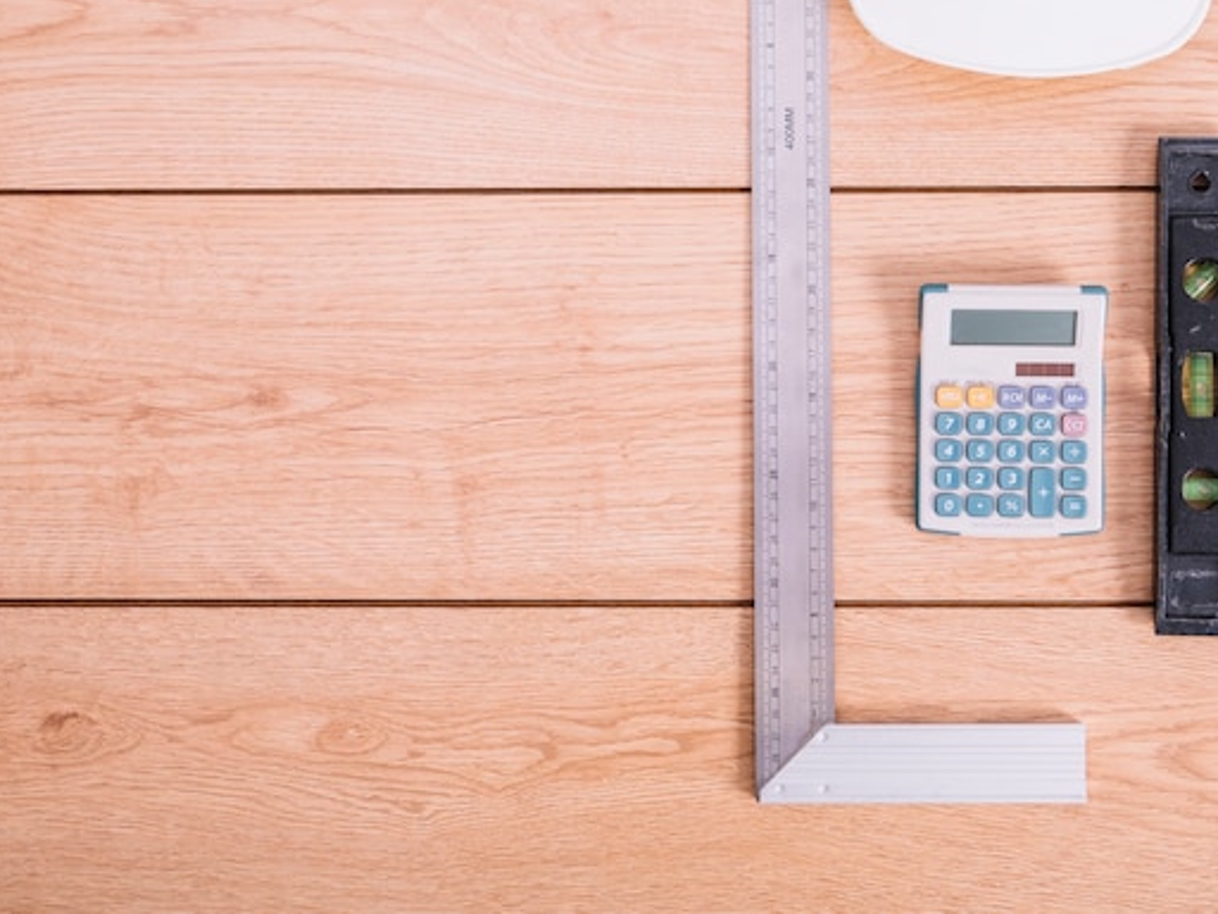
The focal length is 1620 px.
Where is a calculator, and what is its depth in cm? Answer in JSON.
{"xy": [1012, 410], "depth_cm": 75.2}
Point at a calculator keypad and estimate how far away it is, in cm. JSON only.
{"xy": [1012, 451], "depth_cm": 75.2}
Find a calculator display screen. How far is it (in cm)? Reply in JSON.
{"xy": [1014, 327], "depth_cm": 74.8}
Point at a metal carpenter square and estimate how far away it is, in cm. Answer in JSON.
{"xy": [802, 455], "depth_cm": 76.7}
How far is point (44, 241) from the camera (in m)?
0.779
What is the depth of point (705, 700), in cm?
77.6
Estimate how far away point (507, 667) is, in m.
0.777
